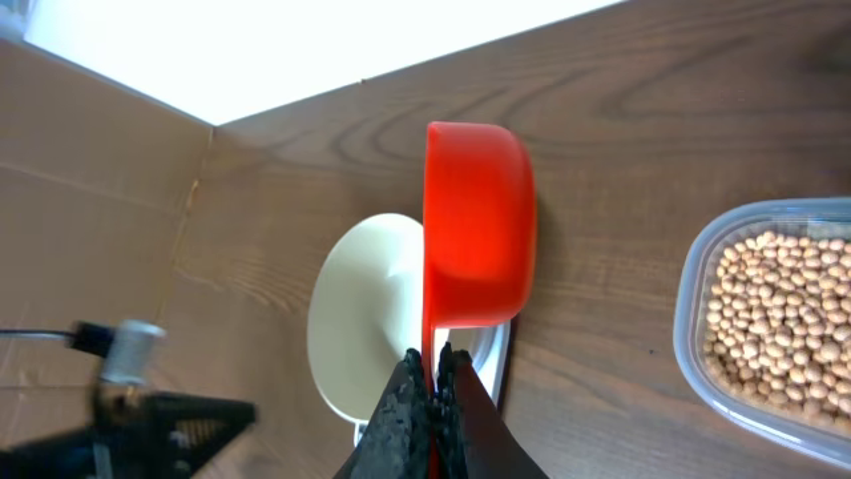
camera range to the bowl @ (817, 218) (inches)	8.4
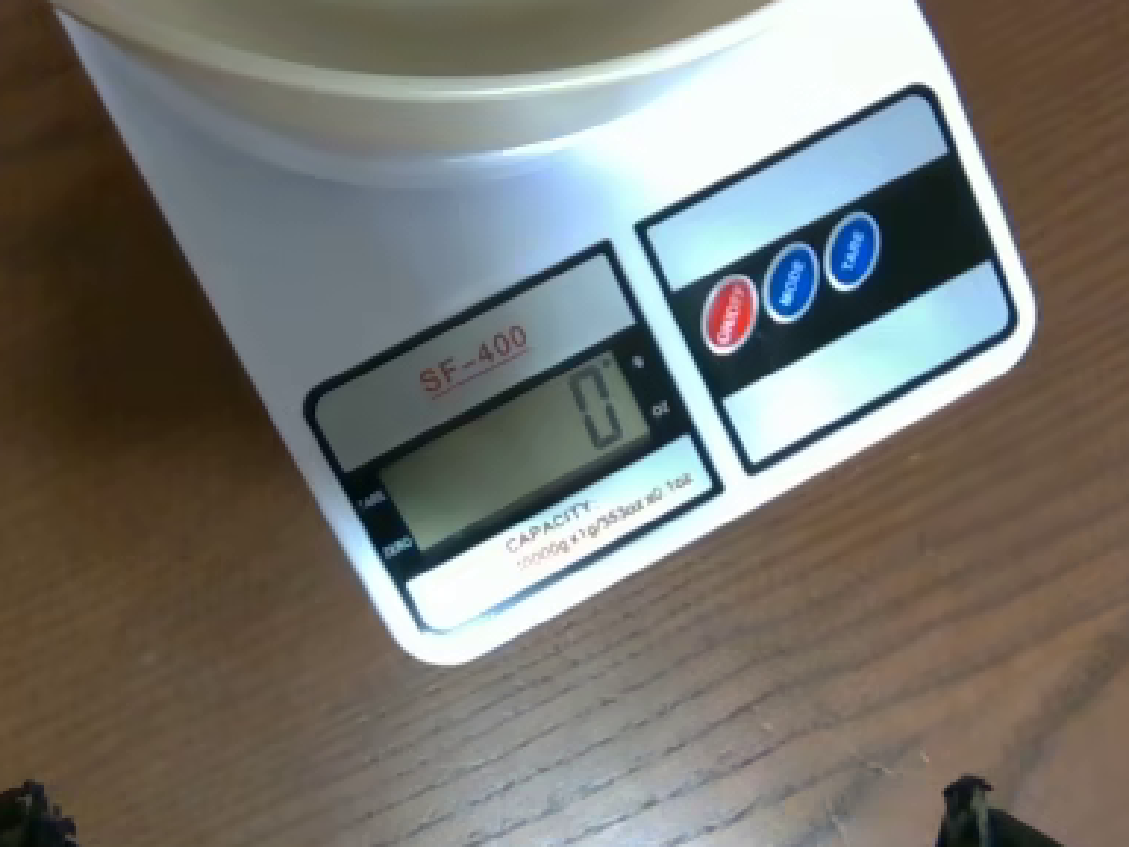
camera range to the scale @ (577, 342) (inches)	7.5
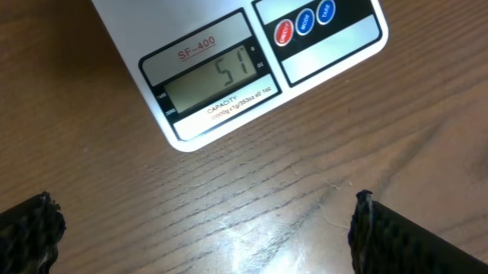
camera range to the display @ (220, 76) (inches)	7.4
